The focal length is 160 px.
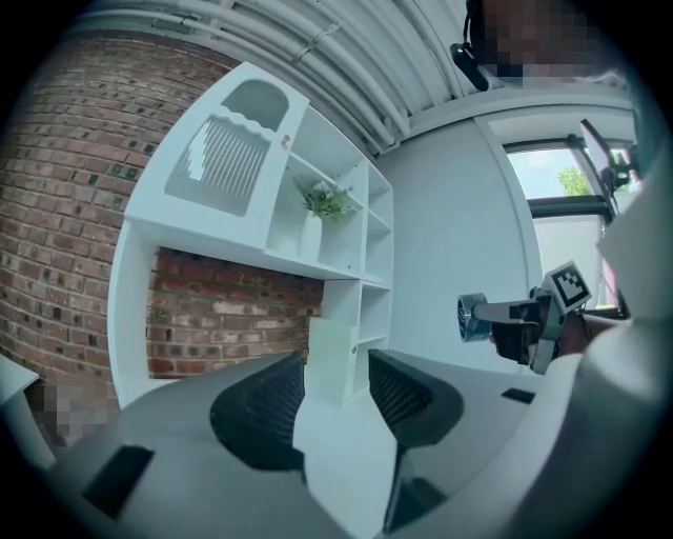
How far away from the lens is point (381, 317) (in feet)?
2.712

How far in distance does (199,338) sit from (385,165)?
6.393ft

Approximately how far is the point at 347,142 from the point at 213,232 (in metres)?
0.734

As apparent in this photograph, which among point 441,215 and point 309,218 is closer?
point 309,218

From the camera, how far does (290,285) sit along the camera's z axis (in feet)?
2.462

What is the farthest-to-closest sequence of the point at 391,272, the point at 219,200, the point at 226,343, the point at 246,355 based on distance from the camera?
the point at 391,272 > the point at 246,355 > the point at 226,343 > the point at 219,200

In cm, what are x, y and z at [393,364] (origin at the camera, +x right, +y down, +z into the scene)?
(3.5, 5.6, 8.3)

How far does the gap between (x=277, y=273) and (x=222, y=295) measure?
0.830 ft

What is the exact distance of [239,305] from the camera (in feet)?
1.884

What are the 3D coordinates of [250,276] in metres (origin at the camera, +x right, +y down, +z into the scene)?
(-0.351, 0.025, 0.617)

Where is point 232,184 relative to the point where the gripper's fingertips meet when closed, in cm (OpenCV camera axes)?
(-23.7, -24.6, 18.5)

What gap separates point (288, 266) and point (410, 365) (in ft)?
1.614

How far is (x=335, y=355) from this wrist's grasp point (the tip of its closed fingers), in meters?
0.543

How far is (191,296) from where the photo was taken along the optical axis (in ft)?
1.476

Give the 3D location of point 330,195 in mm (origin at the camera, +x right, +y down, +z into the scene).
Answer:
(-15, -249, 497)

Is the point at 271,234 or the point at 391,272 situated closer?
the point at 271,234

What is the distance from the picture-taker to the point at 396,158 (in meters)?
1.350

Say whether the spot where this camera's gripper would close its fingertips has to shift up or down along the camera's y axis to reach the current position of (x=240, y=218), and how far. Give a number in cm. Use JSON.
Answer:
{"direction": "up", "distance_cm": 16.6}

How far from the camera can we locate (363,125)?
1081 millimetres

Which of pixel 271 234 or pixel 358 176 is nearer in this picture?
pixel 271 234

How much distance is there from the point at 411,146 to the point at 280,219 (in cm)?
153.5

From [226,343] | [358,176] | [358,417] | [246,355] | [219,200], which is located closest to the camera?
[219,200]

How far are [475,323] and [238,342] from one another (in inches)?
29.68

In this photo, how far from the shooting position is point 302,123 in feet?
1.806

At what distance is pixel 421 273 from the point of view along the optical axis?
1060mm

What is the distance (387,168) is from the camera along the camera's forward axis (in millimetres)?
1409

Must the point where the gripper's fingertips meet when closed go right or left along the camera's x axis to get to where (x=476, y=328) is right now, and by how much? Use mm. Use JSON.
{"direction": "right", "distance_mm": 249}
